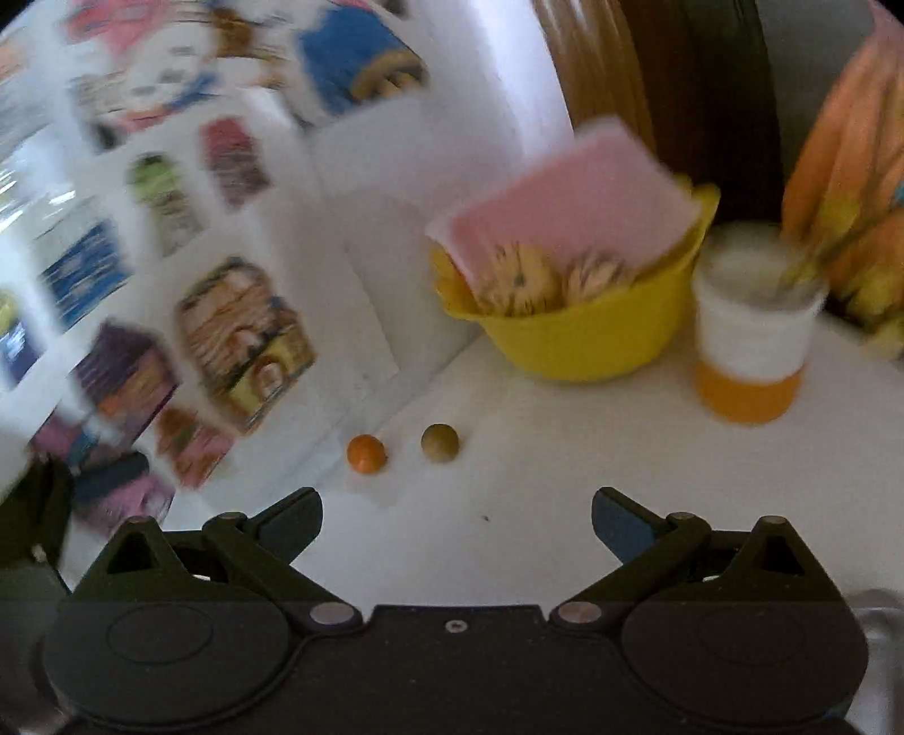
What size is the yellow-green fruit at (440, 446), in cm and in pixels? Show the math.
Actual size ~ 3.1 cm
Opposite edges: (440, 424), (440, 462)
Apparent size = 462 - 424 = 38 px
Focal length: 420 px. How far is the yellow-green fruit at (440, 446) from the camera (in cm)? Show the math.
Depth = focal length * actual size / apparent size = 420 * 3.1 / 38 = 34.3 cm
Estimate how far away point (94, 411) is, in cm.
19.5
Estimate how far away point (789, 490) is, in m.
0.210
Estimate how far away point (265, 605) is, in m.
0.053
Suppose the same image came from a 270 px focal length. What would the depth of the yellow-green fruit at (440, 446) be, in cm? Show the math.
Depth = focal length * actual size / apparent size = 270 * 3.1 / 38 = 22.0 cm
